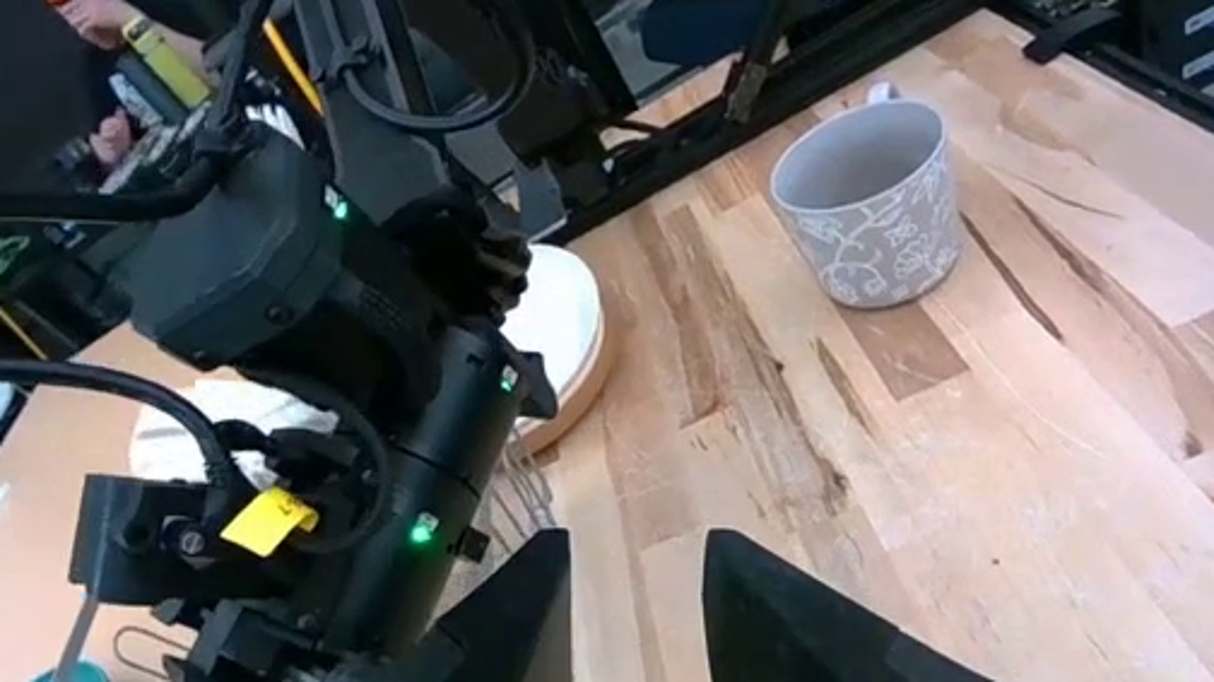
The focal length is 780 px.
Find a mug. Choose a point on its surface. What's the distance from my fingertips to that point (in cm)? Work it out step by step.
Where the fingertips would meet: at (621, 573), depth: about 11.0 cm
Mug: at (861, 177), depth: about 52.7 cm
Ahead = object depth - fingertip depth = 52.7 - 11.0 = 41.7 cm
Right of the fingertips: about 20.2 cm
Down from the fingertips: about -19.6 cm
Total distance = sqrt(ahead^2 + right^2 + down^2) = sqrt(41.7^2 + 20.2^2 + (-19.6)^2) = 50.3 cm
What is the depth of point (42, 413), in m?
1.395
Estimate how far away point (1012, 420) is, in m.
0.415
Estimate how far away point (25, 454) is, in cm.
129.4
